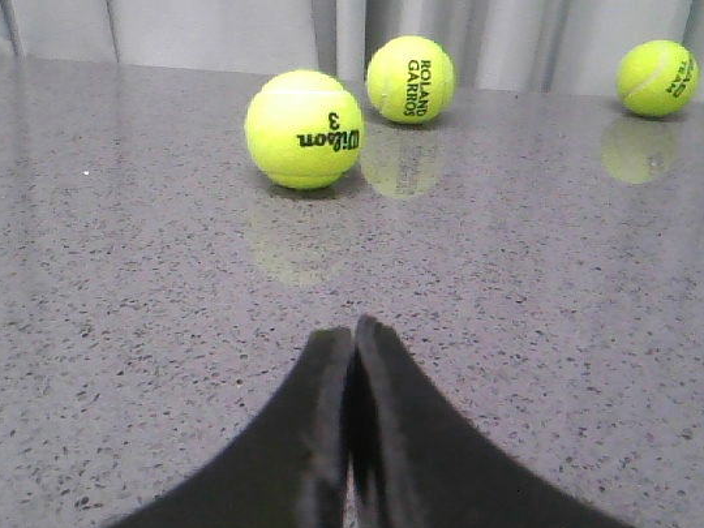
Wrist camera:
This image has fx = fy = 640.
**Question:** what is the distance from camera to point (50,51) minus the distance to the Wilson ball at (305,129)
No need to be exact. Spell it out.
**Answer:** Twenty-seven centimetres.

**Question:** What's the length of the vector from the Wilson ball at (305,129) to point (50,51)? No need to be exact. Spell it out.
**Answer:** Forty centimetres.

**Question:** please estimate depth for point (426,404)
No need to be exact. Spell it out.
**Answer:** Eight centimetres.

